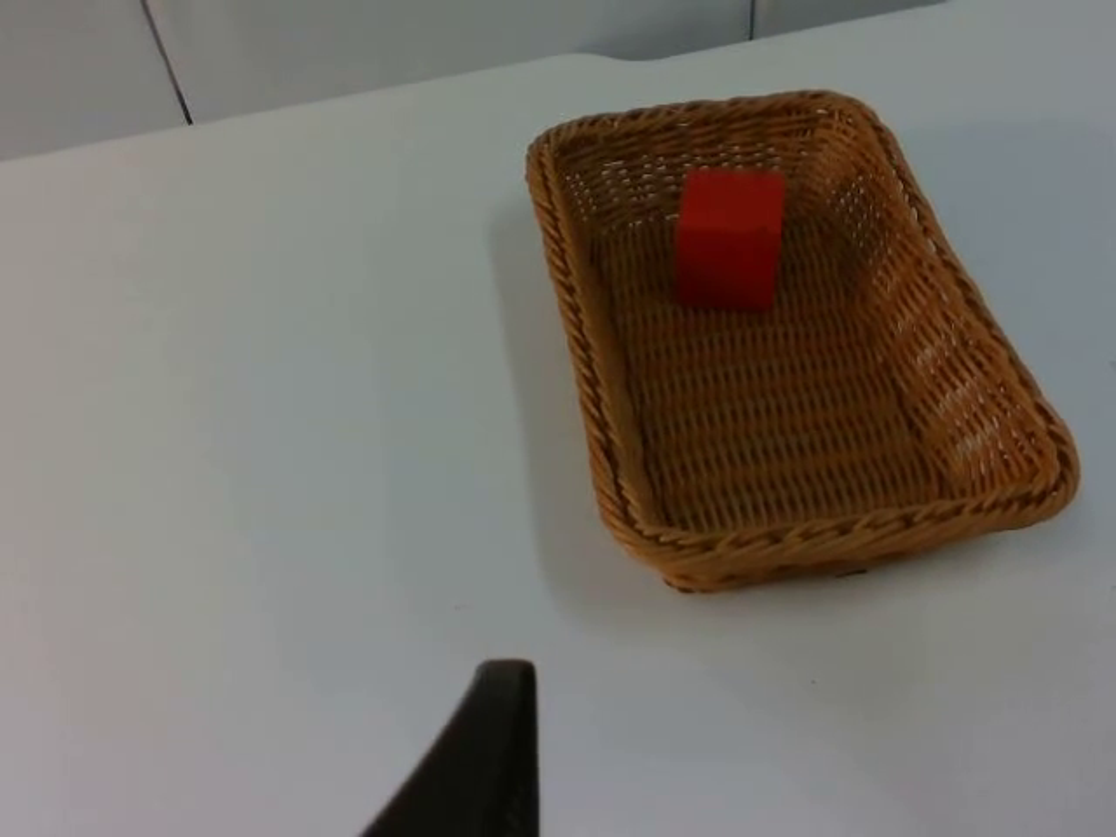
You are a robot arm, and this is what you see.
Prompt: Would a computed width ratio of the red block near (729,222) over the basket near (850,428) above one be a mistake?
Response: yes

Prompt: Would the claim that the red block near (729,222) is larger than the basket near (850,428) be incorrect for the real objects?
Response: yes

